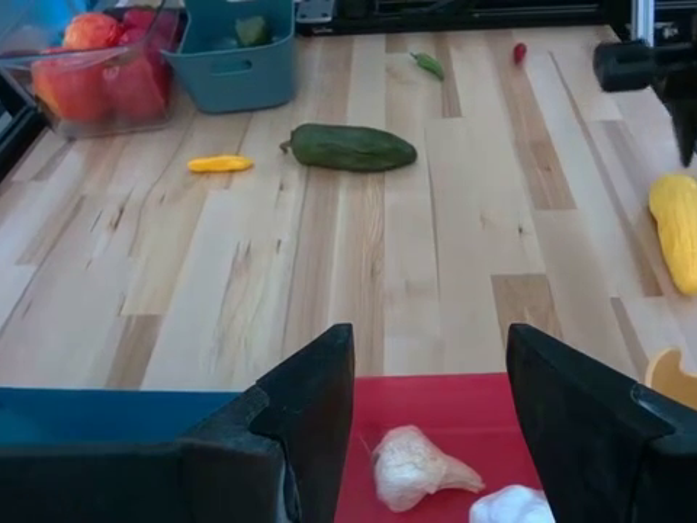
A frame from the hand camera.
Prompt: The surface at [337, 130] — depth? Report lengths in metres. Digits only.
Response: 0.476

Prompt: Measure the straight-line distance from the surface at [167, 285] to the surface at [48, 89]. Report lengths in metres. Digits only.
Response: 0.283

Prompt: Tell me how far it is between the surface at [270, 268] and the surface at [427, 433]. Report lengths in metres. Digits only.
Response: 0.193

